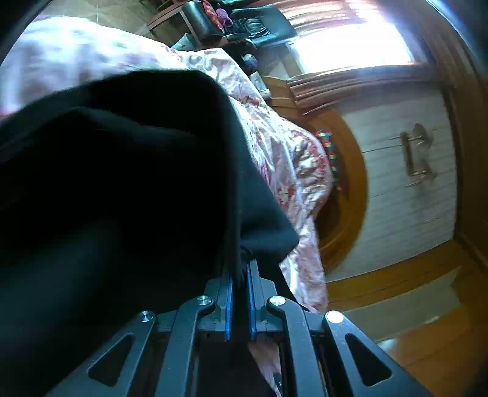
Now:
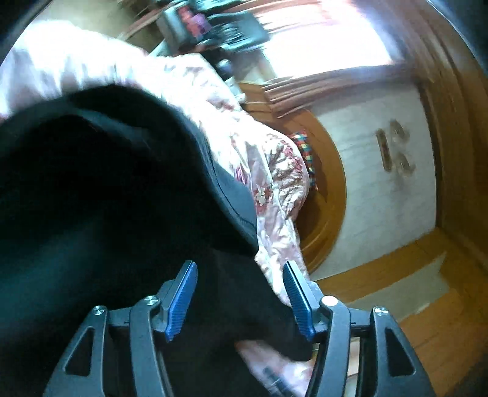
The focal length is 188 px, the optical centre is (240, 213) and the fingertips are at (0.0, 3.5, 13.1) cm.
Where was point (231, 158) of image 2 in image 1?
[256, 155]
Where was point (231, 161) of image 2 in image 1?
[256, 157]
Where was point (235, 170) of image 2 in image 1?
[260, 167]
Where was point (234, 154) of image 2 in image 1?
[259, 150]
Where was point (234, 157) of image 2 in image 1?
[259, 153]
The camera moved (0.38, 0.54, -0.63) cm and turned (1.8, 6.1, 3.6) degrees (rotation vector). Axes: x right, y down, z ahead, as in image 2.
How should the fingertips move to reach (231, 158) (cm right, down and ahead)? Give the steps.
In image 1: (256, 155)
Lens distortion: small
With the camera's turn undone = (256, 155) rotated by (-1.8, -6.1, -3.6) degrees = (232, 161)
Disparity in y = 161 - 158 = 3 px, too small to triangulate
Depth by eye ≈ 32.0 cm
Right of the camera ≈ -1.5 cm
Down from the camera ≈ -9.6 cm
Offset = (right, down, depth) - fingertips = (-1.5, -9.6, 32.0) - (0.0, 3.5, 13.1) = (-1.5, -13.1, 18.9) cm
If I closed now, would that point be between the fingertips? no
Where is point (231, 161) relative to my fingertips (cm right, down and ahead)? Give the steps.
In image 1: (256, 157)
Lens distortion: small
With the camera's turn undone = (256, 157) rotated by (-1.8, -6.1, -3.6) degrees = (233, 163)
Disparity in x = 233 - 231 = 2 px, too small to triangulate
Depth by eye ≈ 32.0 cm
Right of the camera ≈ -1.4 cm
Down from the camera ≈ -9.1 cm
Offset = (right, down, depth) - fingertips = (-1.4, -9.1, 32.0) - (0.0, 3.5, 13.1) = (-1.4, -12.6, 18.9) cm
If I closed now, would that point be between the fingertips? no
